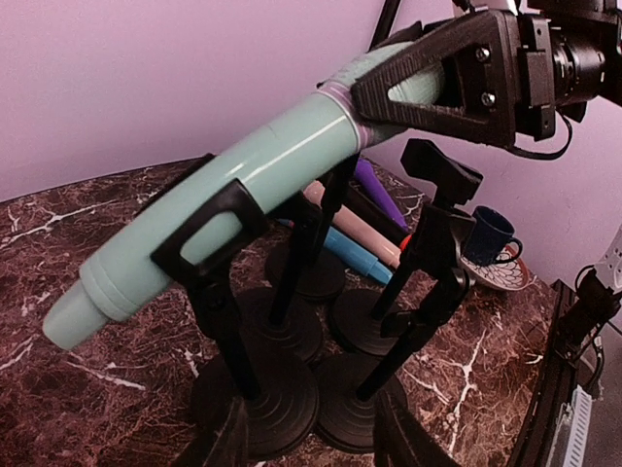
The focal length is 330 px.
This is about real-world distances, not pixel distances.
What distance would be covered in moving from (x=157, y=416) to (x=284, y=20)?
70.8 centimetres

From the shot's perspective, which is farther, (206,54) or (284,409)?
(206,54)

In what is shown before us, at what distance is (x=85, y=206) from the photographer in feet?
1.401

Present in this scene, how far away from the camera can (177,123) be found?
583mm

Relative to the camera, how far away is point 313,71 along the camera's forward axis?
74.6 centimetres

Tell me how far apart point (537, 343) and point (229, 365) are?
1.686 feet

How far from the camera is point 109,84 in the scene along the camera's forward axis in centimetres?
44.2

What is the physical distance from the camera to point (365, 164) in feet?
2.342

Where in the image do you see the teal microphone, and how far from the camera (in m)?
(283, 156), 0.129 m

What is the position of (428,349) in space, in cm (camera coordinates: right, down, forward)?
(16.0, 14.6, 38.9)

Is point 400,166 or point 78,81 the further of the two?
point 400,166

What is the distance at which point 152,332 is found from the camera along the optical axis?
31.1 centimetres

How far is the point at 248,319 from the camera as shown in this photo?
13.39 inches

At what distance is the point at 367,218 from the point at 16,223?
56.9 cm

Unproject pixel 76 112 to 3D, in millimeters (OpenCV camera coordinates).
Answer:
(-364, -197, 427)

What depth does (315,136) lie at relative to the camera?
0.131m

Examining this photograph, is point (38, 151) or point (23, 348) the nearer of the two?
point (23, 348)

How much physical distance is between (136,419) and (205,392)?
7.0 cm
